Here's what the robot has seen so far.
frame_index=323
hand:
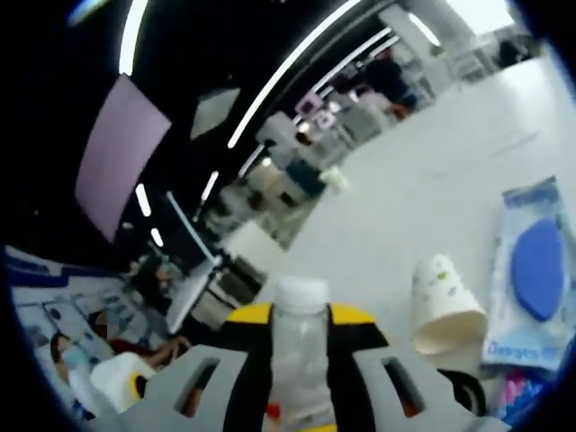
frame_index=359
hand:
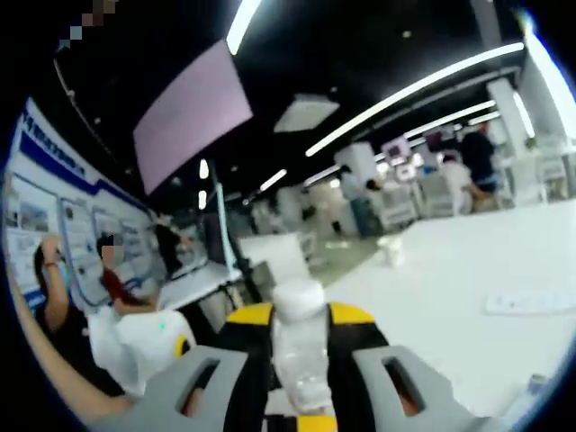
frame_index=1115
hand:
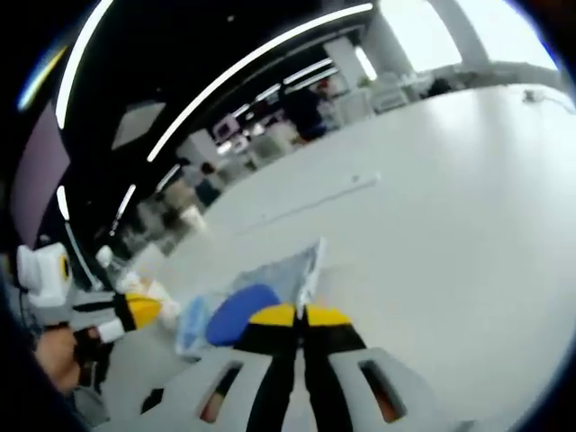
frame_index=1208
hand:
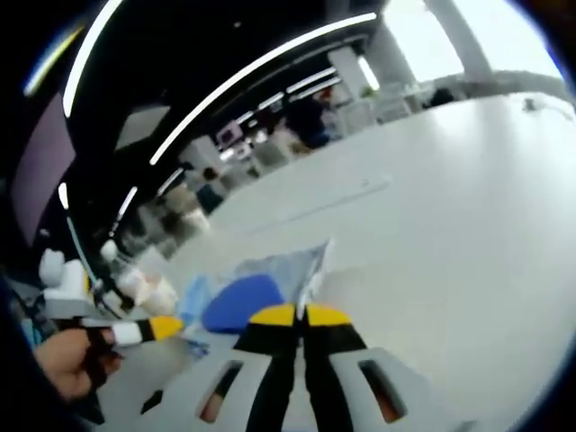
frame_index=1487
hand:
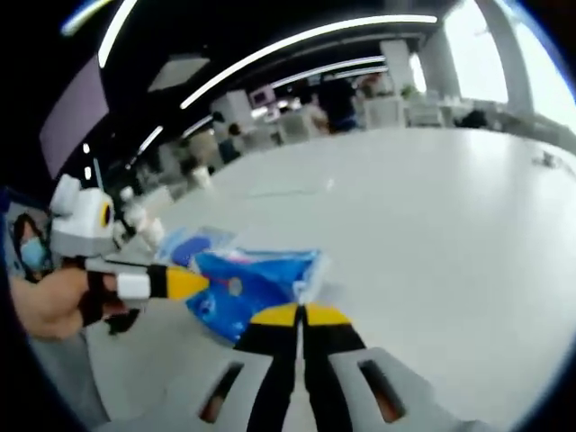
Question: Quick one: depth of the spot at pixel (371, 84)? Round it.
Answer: Its depth is about 12 ft.

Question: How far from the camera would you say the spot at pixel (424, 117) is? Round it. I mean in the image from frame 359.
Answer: Depth: 12 ft.

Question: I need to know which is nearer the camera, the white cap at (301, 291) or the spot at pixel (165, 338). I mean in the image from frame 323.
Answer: The white cap at (301, 291) is the nearer one.

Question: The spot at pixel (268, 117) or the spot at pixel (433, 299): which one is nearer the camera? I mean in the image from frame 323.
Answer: It looks like the spot at pixel (433, 299) is nearer.

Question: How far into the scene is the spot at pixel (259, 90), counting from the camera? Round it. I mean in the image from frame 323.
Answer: Around 11 ft.

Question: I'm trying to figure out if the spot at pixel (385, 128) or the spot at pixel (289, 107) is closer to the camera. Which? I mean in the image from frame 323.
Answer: It looks like the spot at pixel (385, 128) is nearer.

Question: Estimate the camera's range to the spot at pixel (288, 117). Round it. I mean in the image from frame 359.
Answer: That's 9 ft.

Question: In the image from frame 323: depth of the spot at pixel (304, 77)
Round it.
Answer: That's 13 ft.

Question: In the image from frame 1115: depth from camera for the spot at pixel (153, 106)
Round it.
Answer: Estimated at 7 ft.

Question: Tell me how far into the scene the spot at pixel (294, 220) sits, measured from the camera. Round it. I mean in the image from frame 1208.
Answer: 1 ft from the camera.

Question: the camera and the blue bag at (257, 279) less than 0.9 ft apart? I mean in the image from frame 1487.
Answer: Yes.

